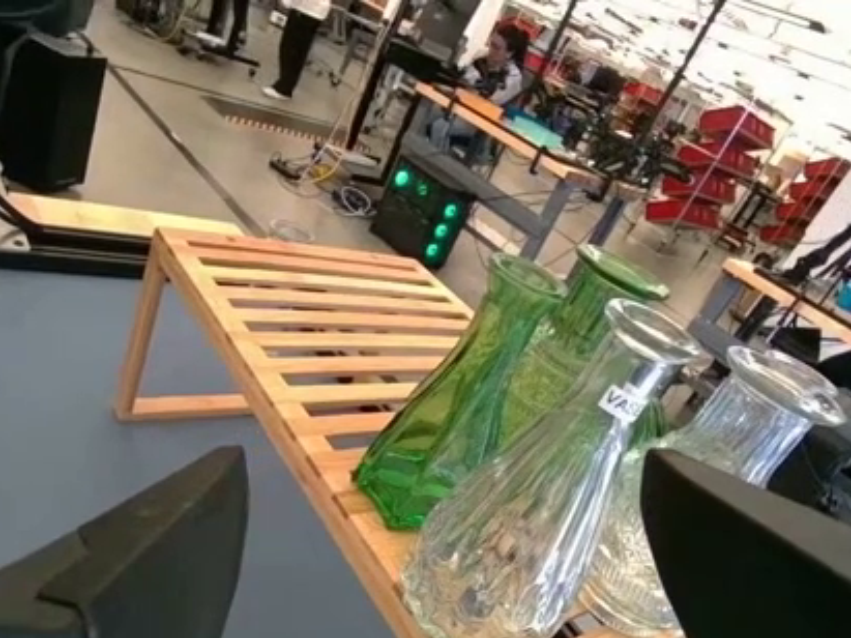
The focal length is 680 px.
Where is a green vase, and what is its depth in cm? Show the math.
Position in the image: (444, 433)
Edge pixels: (385, 520), (545, 271)
Apparent span = √((545 - 385)² + (520 - 271)²) = 296 px
Physical span ≈ 13.6 cm
Distance = focal length × physical span / apparent span = 680 × 13.6 / 296 = 31.2 cm
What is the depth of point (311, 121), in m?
4.62
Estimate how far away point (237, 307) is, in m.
0.44
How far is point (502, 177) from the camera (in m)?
3.67
